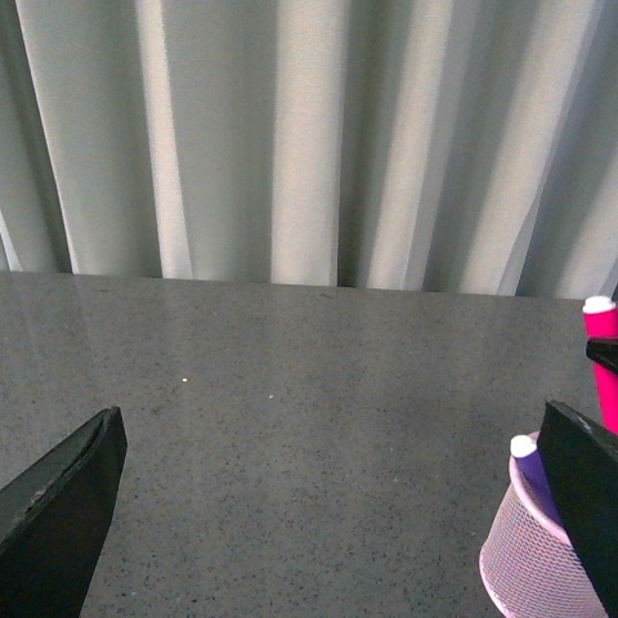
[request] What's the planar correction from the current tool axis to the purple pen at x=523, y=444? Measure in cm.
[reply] Go 13.0 centimeters right and 13.8 centimeters down.
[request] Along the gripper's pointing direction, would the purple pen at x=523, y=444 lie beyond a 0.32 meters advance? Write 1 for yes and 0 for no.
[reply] 0
